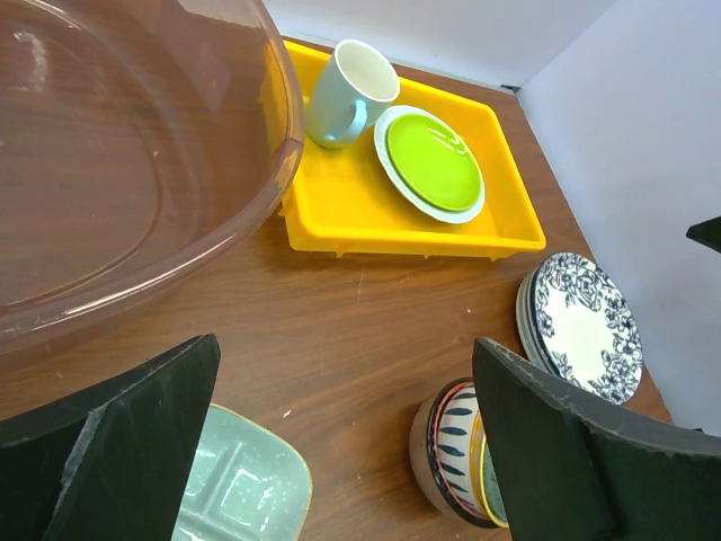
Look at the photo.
what is distance of the spot at (x=32, y=423) to the camera
(Unit: cm) Just the number.
7.7
how far is it the spot at (x=326, y=384) to the spot at (x=32, y=423)
(Unit: cm) Just the number.
34.6
what is distance of the spot at (x=326, y=384) to the camera
(Unit: cm) Just the number.
41.4
If you measured from the camera, would the spot at (x=163, y=503) or the spot at (x=537, y=159) be closer?
spot at (x=163, y=503)
Between the spot at (x=263, y=192) and the spot at (x=424, y=510), which is at greater depth?
spot at (x=424, y=510)
